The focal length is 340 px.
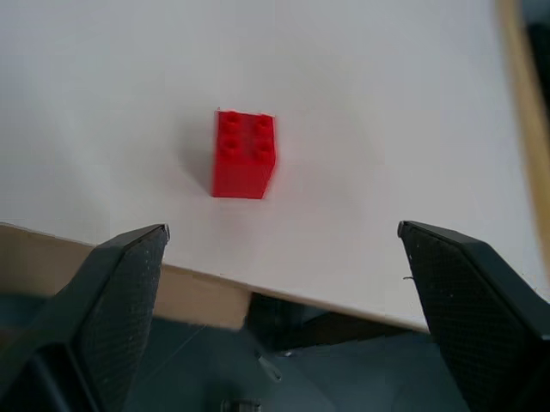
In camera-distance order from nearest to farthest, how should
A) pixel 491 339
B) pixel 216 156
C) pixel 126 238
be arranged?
pixel 491 339 → pixel 126 238 → pixel 216 156

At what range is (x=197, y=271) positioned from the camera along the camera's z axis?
14.9 cm

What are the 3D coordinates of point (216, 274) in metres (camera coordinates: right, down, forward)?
(-0.024, 0.031, 0.150)

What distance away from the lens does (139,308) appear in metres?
0.080

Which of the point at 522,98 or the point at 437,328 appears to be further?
the point at 522,98

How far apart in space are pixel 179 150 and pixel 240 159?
0.047 meters

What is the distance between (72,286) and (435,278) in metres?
0.081

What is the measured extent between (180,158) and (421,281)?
0.421 feet

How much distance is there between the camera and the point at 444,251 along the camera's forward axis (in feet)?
0.259

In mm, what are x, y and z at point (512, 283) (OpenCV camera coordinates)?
(46, 15, 64)

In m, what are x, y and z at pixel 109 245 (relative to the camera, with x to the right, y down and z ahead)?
(-0.038, 0.010, 0.078)

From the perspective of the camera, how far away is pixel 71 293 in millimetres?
62

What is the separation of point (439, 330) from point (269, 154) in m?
0.093

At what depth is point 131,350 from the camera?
7.4cm

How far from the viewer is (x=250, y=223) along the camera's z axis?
16.5cm

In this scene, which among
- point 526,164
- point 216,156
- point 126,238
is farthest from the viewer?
point 526,164

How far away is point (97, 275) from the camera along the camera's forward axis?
0.217ft

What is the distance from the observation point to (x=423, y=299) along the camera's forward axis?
0.293 feet

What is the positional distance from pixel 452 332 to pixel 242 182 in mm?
106

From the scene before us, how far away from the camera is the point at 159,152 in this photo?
0.173m

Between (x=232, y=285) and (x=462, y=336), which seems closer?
(x=462, y=336)

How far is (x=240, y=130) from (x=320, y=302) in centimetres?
8.4
